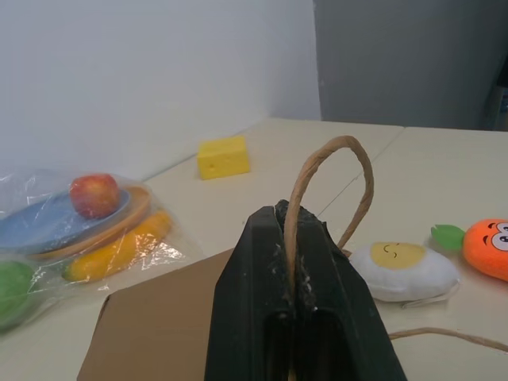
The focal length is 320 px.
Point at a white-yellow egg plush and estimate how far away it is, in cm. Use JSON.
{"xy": [399, 271], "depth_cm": 27.6}
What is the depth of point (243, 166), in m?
0.620
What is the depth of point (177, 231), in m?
0.469
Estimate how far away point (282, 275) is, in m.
0.060
